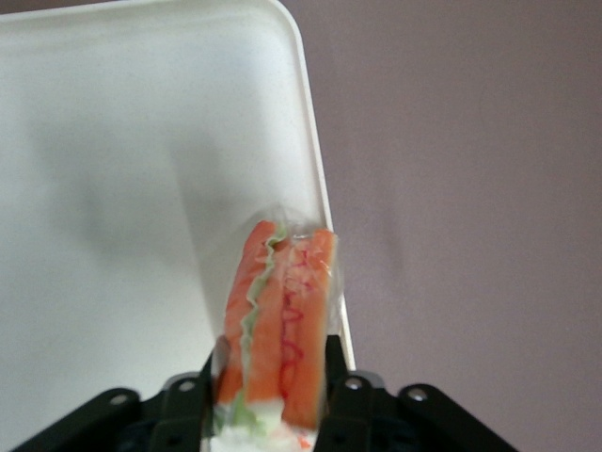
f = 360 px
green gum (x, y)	green gum not visible
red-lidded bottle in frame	no
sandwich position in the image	x=279, y=315
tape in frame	no
